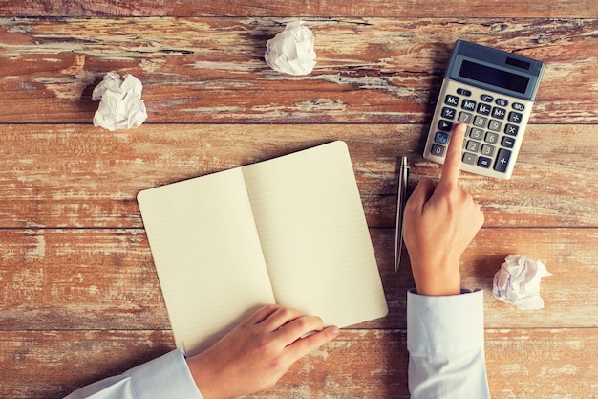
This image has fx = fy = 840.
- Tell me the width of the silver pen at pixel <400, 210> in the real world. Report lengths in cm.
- 0.9 cm
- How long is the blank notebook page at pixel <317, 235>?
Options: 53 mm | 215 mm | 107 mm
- 215 mm
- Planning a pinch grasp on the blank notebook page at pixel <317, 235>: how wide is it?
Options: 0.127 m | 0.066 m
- 0.127 m
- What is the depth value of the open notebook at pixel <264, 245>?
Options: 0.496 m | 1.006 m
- 1.006 m
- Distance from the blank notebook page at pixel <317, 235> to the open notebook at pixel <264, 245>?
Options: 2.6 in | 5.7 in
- 2.6 in
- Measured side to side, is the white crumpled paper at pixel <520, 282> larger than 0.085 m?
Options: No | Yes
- No
